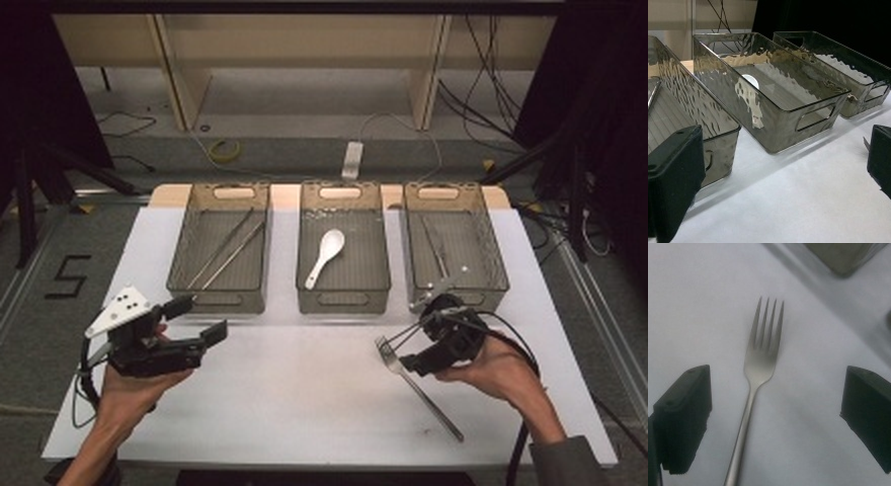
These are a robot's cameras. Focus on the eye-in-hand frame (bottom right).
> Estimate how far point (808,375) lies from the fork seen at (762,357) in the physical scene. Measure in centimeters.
3.8 cm
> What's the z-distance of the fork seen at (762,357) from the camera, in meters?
0.172 m
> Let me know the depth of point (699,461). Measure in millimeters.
162 mm
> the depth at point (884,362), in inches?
6.8 in
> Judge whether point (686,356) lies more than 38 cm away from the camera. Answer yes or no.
no
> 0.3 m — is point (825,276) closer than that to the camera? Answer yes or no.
yes
